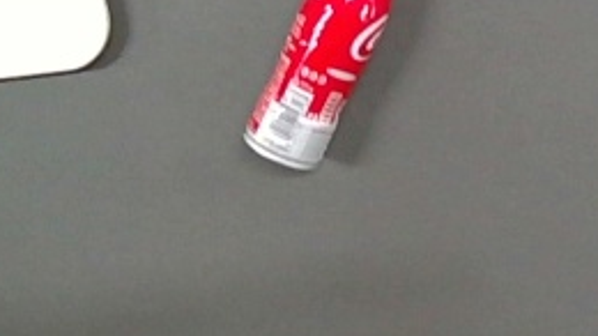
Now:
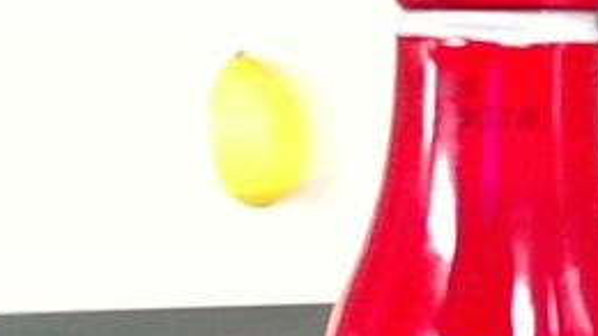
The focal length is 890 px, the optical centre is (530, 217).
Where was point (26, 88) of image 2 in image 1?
out of view
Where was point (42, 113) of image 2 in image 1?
out of view
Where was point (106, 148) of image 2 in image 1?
out of view
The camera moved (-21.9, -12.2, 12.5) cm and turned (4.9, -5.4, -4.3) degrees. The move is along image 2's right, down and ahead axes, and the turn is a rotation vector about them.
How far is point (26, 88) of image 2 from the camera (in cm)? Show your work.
Same point in image 1: out of view, so can't triangulate
Depth by eye ≈ 52.4 cm
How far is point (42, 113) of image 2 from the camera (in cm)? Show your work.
Same point in image 1: out of view, so can't triangulate
Depth by eye ≈ 52.6 cm
